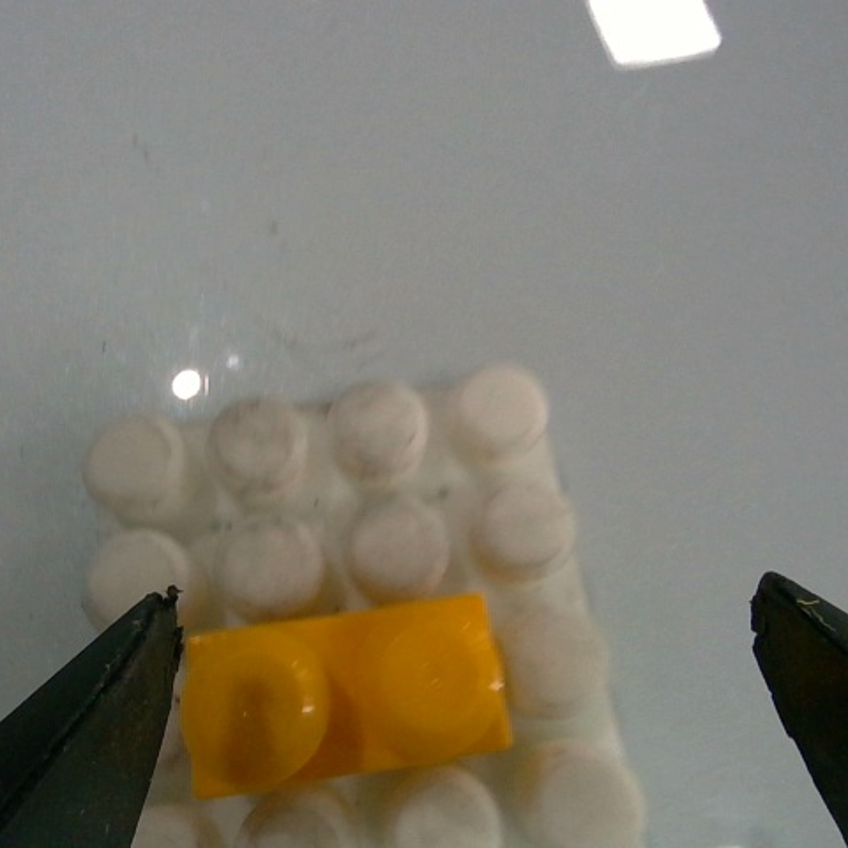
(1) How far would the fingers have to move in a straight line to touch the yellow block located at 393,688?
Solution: 0.037 metres
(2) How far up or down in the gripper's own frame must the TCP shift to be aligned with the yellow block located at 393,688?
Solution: down 0.035 metres
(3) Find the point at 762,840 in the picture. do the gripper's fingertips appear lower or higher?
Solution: higher
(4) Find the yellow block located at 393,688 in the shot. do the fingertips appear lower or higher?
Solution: higher
